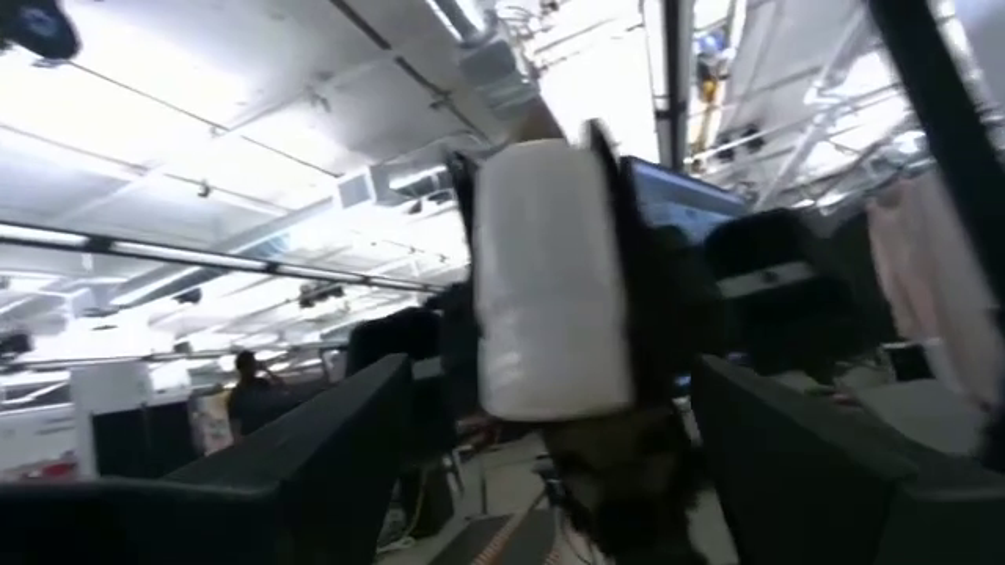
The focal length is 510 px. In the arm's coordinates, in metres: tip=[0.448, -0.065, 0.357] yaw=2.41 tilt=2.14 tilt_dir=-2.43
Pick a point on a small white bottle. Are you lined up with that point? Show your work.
Small white bottle: pixel (550, 287)
Spot straight below the gripper: (554, 375)
Gap right in the picture ≈ 0.004 m
Gap up in the picture ≈ 0.006 m
Picture right, in the arm's axes = (cos(yaw), sin(yaw)) = (cos(2.41), sin(2.41)) = (-0.744, 0.668)
Picture up, in the arm's axes = (-sin(yaw), cos(yaw)) = (-0.668, -0.744)
Move = gap right × picture right + gap up × picture up = 0.004 × (-0.744, 0.668) + 0.006 × (-0.668, -0.744) = (-0.007, -0.002) m
New position = tip + move = (0.448, -0.065) + (-0.007, -0.002) = (0.441, -0.067) m
Length of the move = √((-0.007)² + (-0.002)²) = 0.007 m
Lined up (within 0.02 m)? 0.007 < 0.02, so yes
